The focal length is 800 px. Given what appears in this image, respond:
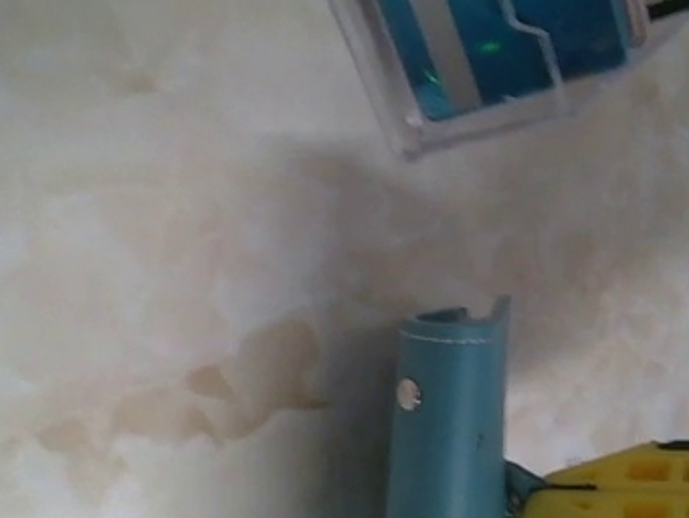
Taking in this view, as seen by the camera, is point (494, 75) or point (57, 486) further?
point (494, 75)

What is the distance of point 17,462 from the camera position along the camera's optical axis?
15.8 centimetres

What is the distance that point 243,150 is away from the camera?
7.56 inches

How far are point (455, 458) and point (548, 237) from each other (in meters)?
0.14

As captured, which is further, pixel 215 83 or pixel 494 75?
pixel 494 75

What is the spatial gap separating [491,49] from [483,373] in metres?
0.09

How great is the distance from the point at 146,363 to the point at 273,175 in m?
0.06

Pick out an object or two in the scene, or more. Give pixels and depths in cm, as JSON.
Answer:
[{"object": "case", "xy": [399, 110], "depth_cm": 22.6}, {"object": "table", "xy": [3, 209], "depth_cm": 15.4}]

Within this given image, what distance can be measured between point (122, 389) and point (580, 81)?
135 mm

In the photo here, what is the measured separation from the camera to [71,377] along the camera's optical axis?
165 mm

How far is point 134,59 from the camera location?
0.562 feet

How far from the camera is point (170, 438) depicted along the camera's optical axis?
182mm

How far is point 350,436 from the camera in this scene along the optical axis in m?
0.22

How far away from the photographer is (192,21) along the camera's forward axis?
0.593 feet

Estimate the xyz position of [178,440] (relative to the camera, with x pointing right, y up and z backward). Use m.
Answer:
(-0.039, -0.042, -0.184)

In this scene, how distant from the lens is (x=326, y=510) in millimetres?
217

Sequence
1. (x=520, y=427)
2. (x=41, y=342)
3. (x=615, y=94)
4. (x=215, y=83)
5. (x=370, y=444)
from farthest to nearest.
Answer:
(x=615, y=94), (x=520, y=427), (x=370, y=444), (x=215, y=83), (x=41, y=342)

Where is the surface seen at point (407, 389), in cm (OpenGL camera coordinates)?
(1.3, -2.8, -17.1)
